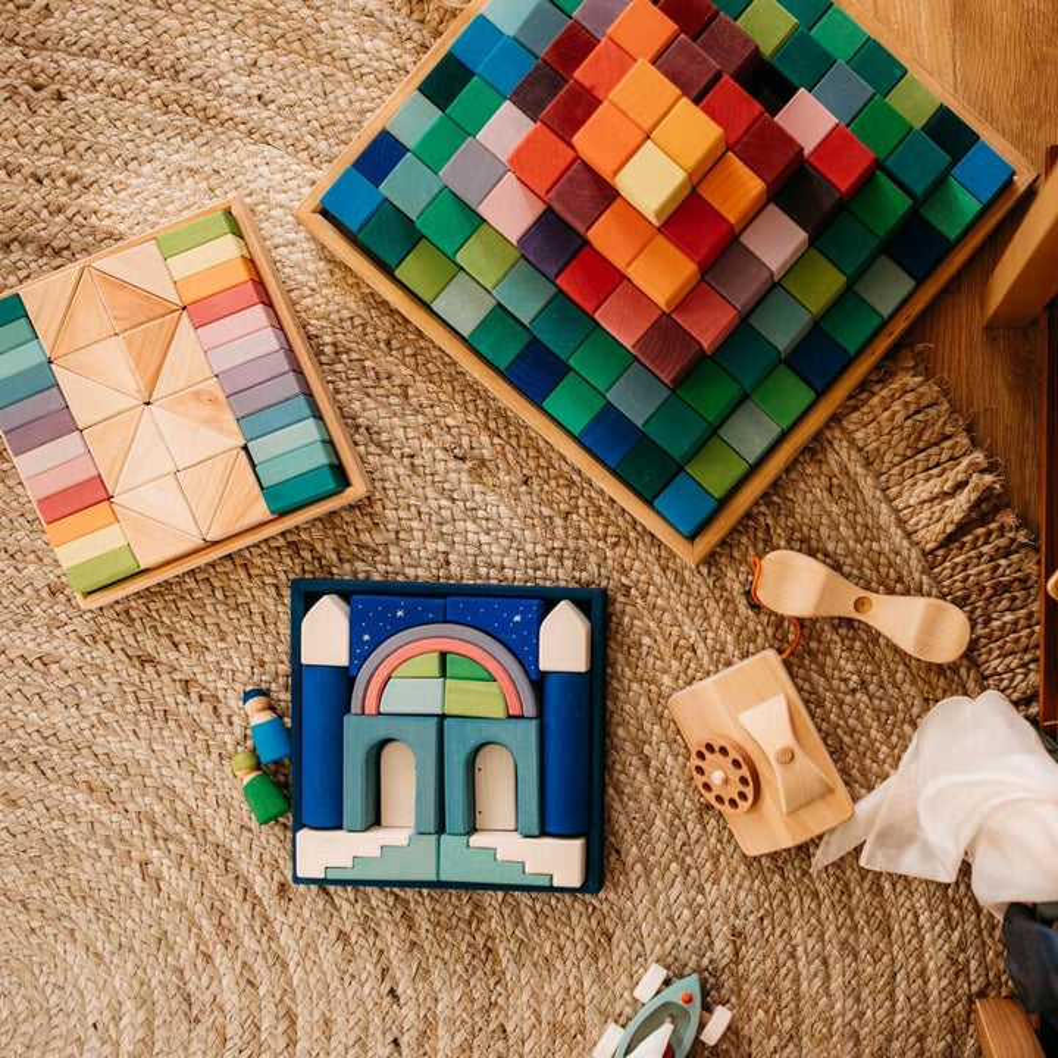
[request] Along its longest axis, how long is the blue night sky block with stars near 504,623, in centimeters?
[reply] 7.4
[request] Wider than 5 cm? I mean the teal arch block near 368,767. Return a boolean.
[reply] True
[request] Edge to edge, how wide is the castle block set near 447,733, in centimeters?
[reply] 24.1
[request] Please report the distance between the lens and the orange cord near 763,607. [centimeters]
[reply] 117.2
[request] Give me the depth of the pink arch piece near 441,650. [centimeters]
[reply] 115.2
